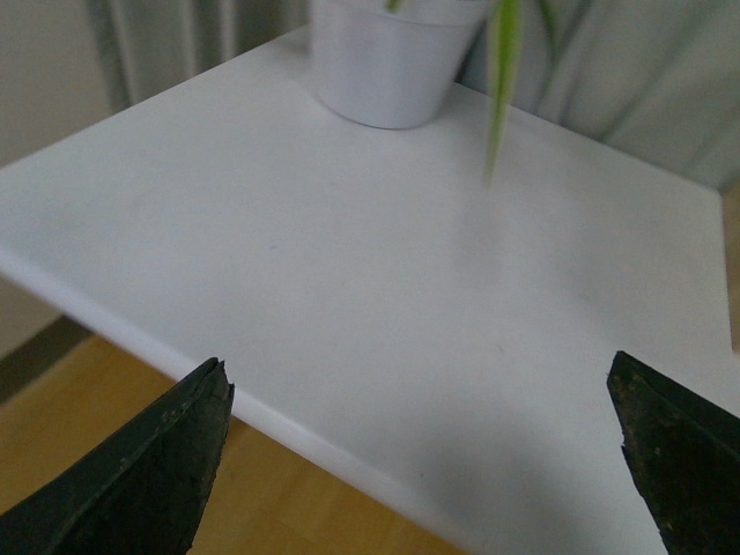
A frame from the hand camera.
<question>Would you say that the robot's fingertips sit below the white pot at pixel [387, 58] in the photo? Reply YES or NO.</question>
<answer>YES</answer>
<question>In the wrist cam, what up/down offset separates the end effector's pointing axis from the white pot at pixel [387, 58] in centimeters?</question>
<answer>Up: 3.7 centimetres</answer>
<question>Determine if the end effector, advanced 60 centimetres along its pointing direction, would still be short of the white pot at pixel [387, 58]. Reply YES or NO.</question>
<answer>NO</answer>
